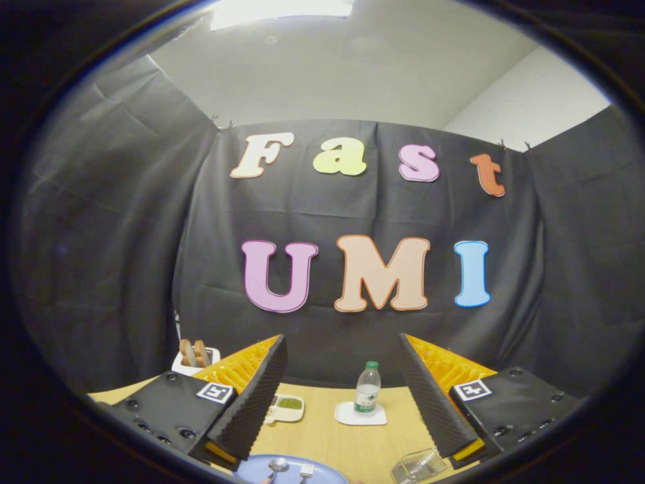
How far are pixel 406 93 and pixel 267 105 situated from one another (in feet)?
5.845

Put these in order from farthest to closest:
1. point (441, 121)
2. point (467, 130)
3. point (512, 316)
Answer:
1. point (441, 121)
2. point (467, 130)
3. point (512, 316)

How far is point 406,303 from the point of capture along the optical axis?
69.3 cm

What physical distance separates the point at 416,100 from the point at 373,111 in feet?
2.053

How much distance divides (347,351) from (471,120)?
2935mm

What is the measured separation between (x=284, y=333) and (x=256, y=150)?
95.1cm

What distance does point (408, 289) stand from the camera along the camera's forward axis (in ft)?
2.316

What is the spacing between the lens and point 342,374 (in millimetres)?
655

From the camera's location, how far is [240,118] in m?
2.448

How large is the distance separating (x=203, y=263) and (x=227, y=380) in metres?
0.846

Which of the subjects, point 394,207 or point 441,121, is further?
point 441,121

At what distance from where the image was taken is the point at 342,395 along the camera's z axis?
53.6cm

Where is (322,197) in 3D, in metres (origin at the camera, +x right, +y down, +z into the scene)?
(-0.001, -0.198, 0.849)

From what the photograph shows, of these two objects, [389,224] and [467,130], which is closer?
[389,224]

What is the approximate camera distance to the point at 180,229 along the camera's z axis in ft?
2.833

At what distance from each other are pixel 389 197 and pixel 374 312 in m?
0.508

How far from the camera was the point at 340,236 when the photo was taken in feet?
2.592

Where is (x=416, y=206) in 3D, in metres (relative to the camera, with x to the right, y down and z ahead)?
(0.367, -0.164, 0.805)

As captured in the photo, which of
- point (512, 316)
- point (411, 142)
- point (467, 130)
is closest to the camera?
point (512, 316)

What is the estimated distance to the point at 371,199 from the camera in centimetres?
82.9

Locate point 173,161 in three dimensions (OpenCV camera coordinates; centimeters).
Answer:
(-77.8, -47.2, 85.8)

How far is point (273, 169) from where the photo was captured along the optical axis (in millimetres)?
926
